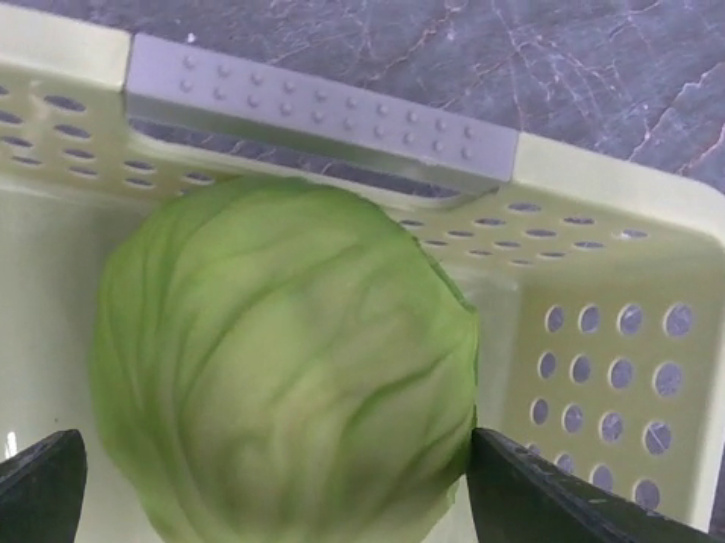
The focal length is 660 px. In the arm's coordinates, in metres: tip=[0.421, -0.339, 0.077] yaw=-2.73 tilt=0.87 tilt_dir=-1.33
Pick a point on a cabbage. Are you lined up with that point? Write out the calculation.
Cabbage: at (284, 355)
Spot straight below the gripper: (274, 447)
Offset right in the image ≈ -0.002 m
Offset up in the image ≈ 0.022 m
Image right, in the arm's axes = (cos(yaw), sin(yaw)) = (cos(-2.73), sin(-2.73)) = (-0.916, -0.400)
Image up, in the arm's axes = (-sin(yaw), cos(yaw)) = (0.400, -0.916)
Move = offset right × image right + offset up × image up = -0.002 × (-0.916, -0.400) + 0.022 × (0.400, -0.916) = (0.011, -0.019) m
Target = tip + move = (0.421, -0.339) + (0.011, -0.019) = (0.432, -0.358) m
Distance to move = √(0.011² + (-0.019)²) = 0.022 m
Lined up (within 0.02 m)? 0.022 ≥ 0.02, so no
